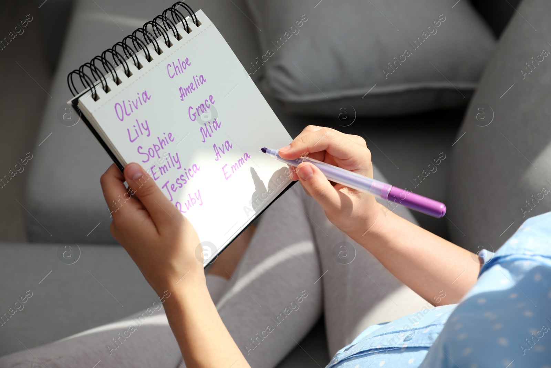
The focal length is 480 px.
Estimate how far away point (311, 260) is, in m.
0.54
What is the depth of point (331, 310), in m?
0.51
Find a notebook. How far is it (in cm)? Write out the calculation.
Location: (186, 123)
Edge pixels: (124, 39), (257, 214)
Apparent span = sqrt((257 - 124)**2 + (214 - 39)**2) = 220 px
True span ~ 17.6 cm
Depth = focal length * true span / apparent span = 480 * 17.6 / 220 = 38.4 cm
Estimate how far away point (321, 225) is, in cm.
55.3
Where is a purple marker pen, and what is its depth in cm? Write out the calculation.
Location: (370, 185)
Edge pixels: (261, 149), (445, 212)
Apparent span = sqrt((445 - 261)**2 + (212 - 149)**2) = 194 px
True span ~ 15.4 cm
Depth = focal length * true span / apparent span = 480 * 15.4 / 194 = 38.1 cm
